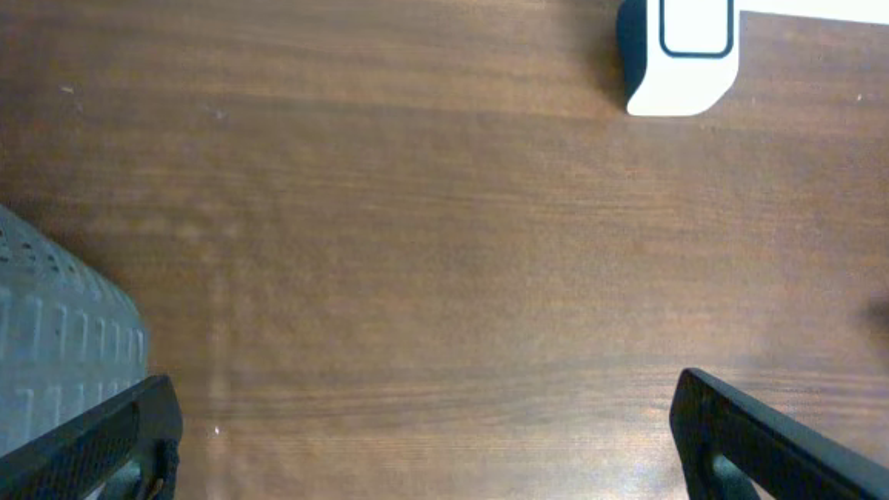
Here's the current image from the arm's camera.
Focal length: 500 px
Question: Please say if the grey basket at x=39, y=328 is on the left or right of the tool.
A: left
B: right
Answer: A

Question: Give the along-axis distance from the fingertip plane to the grey basket.
A: 92 millimeters
B: 196 millimeters
C: 135 millimeters
Answer: A

